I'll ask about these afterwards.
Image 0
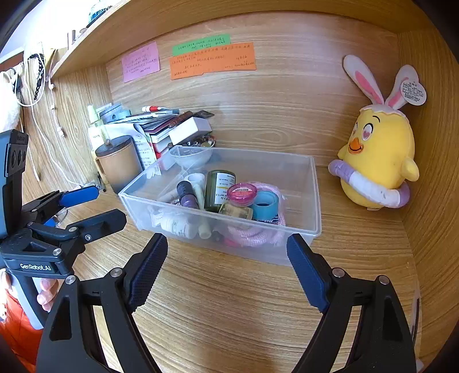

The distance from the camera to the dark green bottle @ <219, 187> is 9.0 in.
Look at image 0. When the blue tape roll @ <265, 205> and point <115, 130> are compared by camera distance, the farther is point <115, 130>.
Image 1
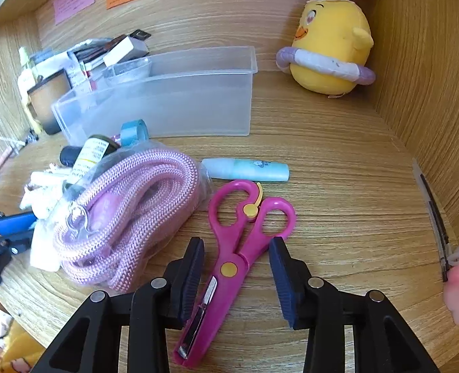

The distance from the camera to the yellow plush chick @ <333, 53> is 8.3 in.
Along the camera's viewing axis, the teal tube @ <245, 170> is 6.4 in out.
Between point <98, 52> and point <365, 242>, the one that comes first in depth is point <365, 242>.
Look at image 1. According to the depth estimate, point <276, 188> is 6.4 in from the camera.
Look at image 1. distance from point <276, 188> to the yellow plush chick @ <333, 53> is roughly 8.3 in
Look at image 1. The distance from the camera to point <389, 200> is 5.7 in.
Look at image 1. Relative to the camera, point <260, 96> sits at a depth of 11.6 in.
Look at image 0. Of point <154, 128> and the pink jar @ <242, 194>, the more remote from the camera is point <154, 128>.
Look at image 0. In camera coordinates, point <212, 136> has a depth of 15.7 in.
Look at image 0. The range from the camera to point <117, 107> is 17.0 in.
